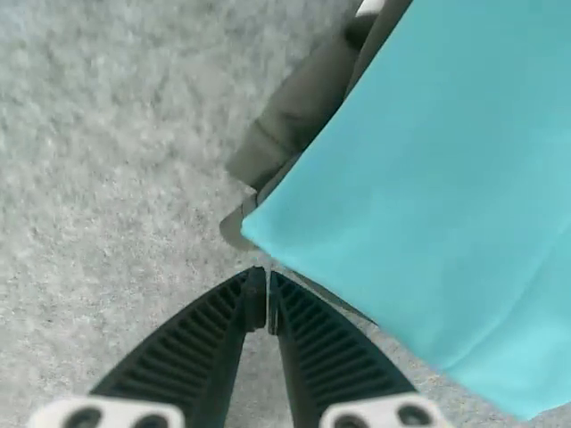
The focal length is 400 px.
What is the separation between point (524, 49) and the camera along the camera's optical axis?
118mm

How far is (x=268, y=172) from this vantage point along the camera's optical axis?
0.528 ft

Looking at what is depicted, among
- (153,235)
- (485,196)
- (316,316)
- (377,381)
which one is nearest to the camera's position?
(377,381)

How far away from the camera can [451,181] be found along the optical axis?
0.134m

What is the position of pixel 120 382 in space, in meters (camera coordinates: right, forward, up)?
(-0.035, 0.081, -0.034)

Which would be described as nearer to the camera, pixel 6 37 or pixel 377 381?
pixel 377 381

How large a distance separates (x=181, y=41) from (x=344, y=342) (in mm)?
137

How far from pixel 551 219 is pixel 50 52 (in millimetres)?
208

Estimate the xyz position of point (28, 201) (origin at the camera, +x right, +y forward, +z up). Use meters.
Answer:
(-0.133, 0.202, 0.007)

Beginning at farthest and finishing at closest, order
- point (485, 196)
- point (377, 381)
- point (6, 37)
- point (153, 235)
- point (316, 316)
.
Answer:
point (153, 235)
point (6, 37)
point (485, 196)
point (316, 316)
point (377, 381)

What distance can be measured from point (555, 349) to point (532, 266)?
0.118 ft

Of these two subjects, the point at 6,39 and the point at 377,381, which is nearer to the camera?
the point at 377,381

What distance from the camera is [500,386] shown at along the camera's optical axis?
16.1 centimetres

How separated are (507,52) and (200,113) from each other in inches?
4.77

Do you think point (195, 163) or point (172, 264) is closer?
point (195, 163)

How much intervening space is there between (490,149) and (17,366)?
294 millimetres

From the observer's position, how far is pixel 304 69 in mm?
150

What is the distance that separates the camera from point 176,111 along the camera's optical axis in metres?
0.180

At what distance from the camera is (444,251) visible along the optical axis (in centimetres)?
14.4

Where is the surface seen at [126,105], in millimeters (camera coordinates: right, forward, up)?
(-75, 179, 48)

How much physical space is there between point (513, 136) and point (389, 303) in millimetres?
71

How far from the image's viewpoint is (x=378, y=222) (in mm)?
138

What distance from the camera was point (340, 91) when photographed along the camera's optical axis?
14.5 cm
